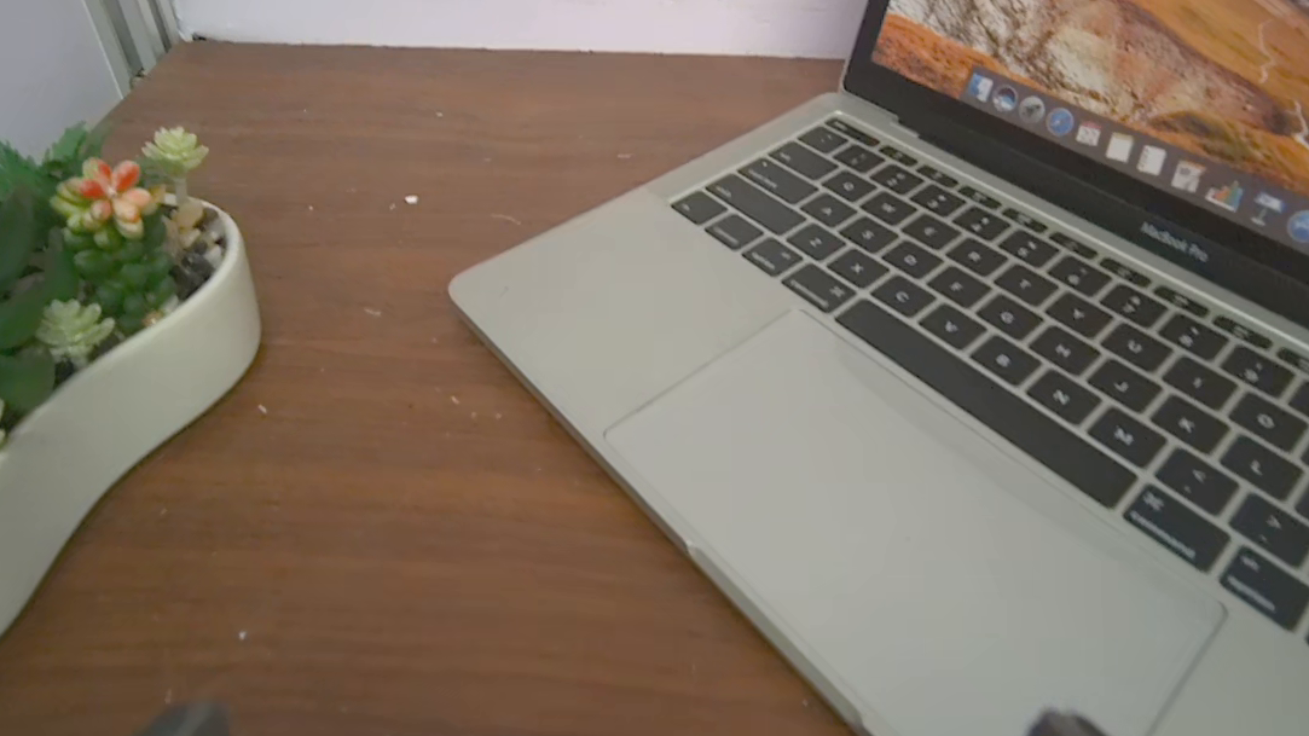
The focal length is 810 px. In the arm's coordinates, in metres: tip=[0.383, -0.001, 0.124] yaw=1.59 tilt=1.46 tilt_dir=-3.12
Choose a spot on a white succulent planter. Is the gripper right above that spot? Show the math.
White succulent planter: pixel (22, 482)
Spot straight below the gripper: below the image
Gap right in the image ~ -0.154 m
Gap up in the image ~ 0.095 m
Image right, in the arm's axes = (cos(yaw), sin(yaw)) = (cos(1.59), sin(1.59)) = (-0.019, 1.000)
Image up, in the arm's axes = (-sin(yaw), cos(yaw)) = (-1.000, -0.019)
Move = gap right * image right + gap up * image up = -0.154 * (-0.019, 1.000) + 0.095 * (-1.000, -0.019) = (-0.092, -0.156) m
Goal = tip + move = (0.383, -0.001) + (-0.092, -0.156) = (0.291, -0.157) m
Distance to move = sqrt((-0.092)**2 + (-0.156)**2) = 0.181 m
Lined up (within 0.02 m)? 0.181 >= 0.02, so no
